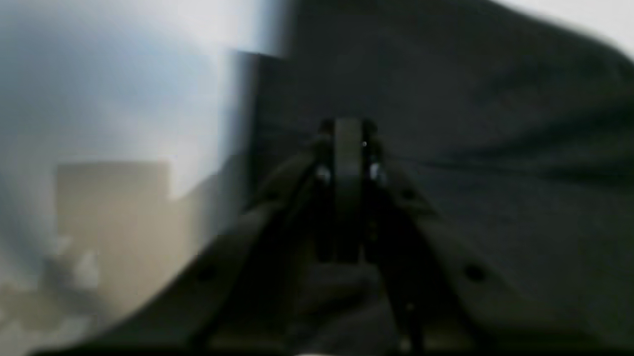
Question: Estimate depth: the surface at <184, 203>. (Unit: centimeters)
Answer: 16.0

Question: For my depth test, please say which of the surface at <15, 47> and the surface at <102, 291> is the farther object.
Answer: surface at <102, 291>

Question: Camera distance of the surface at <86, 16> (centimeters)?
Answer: 14.1

